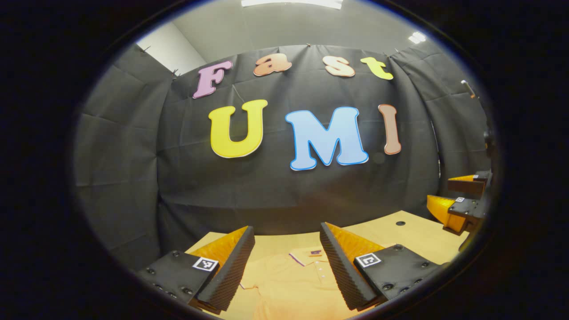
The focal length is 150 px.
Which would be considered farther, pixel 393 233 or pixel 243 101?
pixel 243 101

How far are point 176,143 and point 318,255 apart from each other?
1059mm

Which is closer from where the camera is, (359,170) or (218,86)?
(359,170)

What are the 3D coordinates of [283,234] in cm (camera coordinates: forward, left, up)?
(68.0, 0.6, -43.3)

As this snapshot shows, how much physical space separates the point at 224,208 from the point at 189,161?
38.2cm

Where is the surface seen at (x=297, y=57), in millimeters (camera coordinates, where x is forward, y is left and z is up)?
(729, -93, 851)

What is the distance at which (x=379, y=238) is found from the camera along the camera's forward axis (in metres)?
0.45

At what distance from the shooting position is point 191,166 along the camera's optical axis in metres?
0.71

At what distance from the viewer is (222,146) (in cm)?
72.3

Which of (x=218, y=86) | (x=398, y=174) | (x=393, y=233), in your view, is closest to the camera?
(x=393, y=233)

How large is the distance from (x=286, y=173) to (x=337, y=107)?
49.2 centimetres

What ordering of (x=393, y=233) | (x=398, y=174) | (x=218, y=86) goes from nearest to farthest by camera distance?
(x=393, y=233), (x=398, y=174), (x=218, y=86)

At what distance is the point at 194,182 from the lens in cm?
70.5

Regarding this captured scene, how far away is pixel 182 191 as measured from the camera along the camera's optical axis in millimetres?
705

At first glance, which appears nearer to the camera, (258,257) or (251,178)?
(258,257)

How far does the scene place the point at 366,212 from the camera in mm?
669

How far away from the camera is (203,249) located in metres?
0.08

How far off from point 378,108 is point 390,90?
280 millimetres

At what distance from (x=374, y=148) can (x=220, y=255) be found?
2.700 ft

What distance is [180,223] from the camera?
69.9cm

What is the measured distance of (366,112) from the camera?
670mm

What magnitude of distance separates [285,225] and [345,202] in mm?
343

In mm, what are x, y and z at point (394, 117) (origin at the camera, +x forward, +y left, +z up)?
(655, -698, 335)
